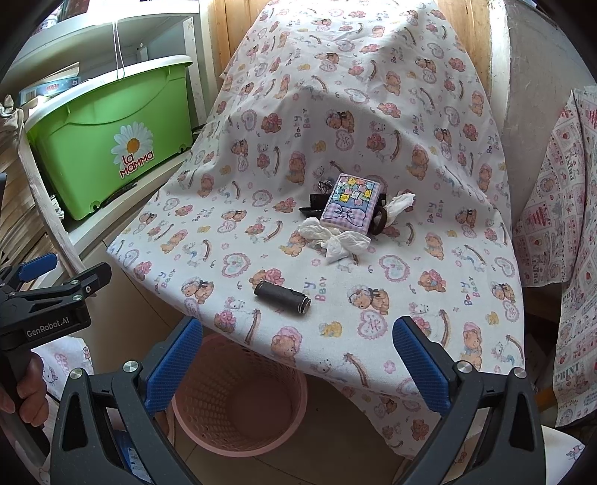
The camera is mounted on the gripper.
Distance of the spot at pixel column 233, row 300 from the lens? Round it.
0.20 meters.

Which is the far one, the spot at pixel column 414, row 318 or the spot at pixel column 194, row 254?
The spot at pixel column 194, row 254.

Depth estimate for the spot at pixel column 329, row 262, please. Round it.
0.23 meters.

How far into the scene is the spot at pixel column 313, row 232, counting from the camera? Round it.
0.25 meters.

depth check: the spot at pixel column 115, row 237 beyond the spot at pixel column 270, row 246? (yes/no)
Yes.

